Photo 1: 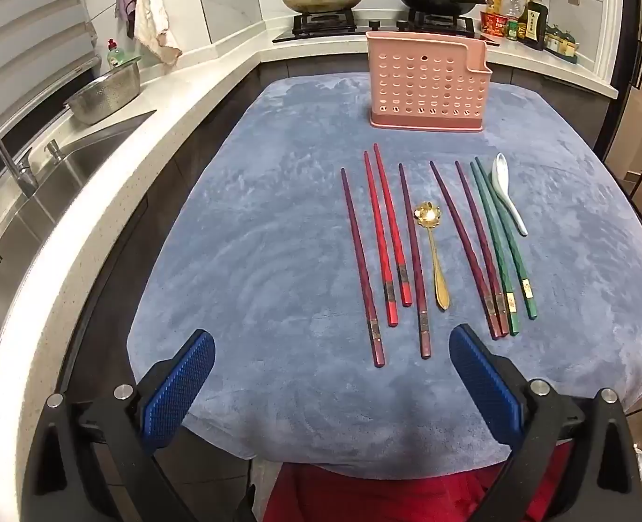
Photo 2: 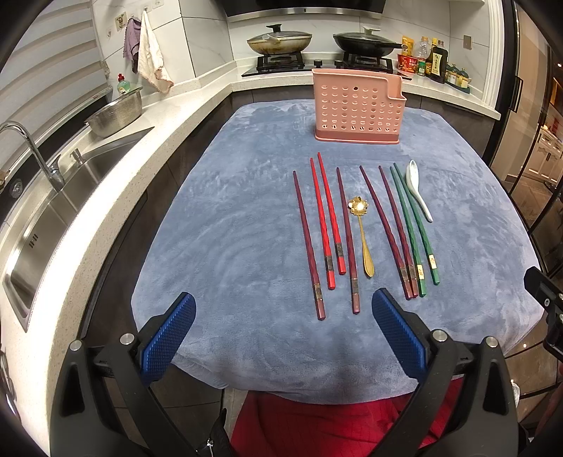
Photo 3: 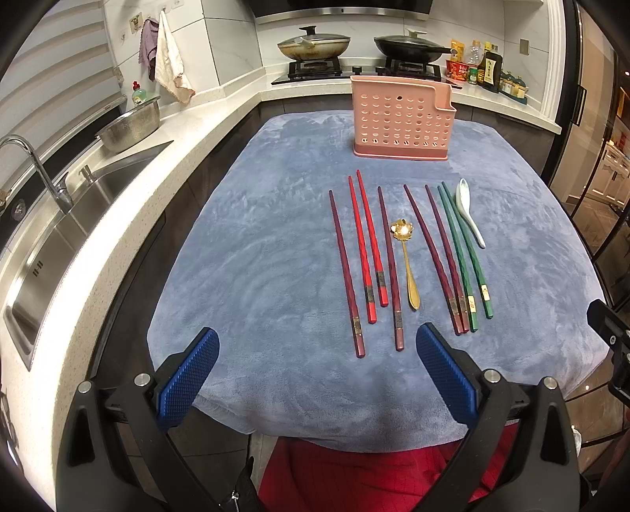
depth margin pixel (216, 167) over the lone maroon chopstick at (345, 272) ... 261 millimeters
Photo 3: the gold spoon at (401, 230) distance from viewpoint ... 282 millimeters
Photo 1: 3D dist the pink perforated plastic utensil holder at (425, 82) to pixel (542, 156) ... 222 millimeters
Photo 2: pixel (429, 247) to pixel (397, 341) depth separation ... 158 millimeters
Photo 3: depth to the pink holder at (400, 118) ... 342 millimeters
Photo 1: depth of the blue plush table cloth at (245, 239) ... 304 millimeters
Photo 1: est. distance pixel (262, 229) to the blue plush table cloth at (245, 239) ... 22 millimeters
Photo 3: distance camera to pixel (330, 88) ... 676 millimeters
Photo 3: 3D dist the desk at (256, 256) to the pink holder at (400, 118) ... 319 millimeters
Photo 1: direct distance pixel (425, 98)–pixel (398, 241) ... 239 millimeters
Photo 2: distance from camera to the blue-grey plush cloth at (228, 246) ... 277 millimeters
